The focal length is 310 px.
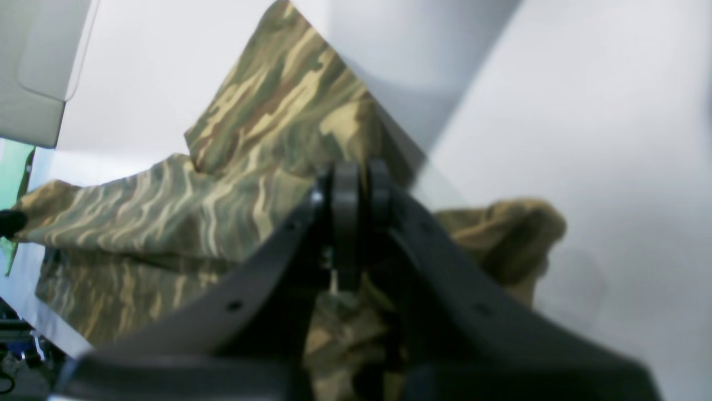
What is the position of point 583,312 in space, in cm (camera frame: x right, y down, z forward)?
(10.4, 5.1, 13.9)

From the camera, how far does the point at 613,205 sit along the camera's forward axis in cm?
13.7

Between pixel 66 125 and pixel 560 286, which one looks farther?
pixel 66 125

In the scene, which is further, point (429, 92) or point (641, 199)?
point (429, 92)

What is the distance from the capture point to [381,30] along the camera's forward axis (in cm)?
21.6

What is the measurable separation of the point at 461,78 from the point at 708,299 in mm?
150

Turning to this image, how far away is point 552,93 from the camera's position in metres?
0.156

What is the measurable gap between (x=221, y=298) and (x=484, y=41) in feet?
0.627

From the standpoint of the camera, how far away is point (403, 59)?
0.668ft

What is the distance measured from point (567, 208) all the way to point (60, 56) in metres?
0.868

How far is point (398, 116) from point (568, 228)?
115 millimetres

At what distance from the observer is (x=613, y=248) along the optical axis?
0.136 metres

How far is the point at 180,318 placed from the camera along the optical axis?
55 mm

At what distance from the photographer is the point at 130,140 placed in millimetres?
410

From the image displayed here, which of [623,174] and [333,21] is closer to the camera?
[623,174]

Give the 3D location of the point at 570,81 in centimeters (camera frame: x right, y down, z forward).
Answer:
(10.7, -6.0, 15.2)

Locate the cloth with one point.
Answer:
(167, 211)

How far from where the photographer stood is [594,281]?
0.138 meters
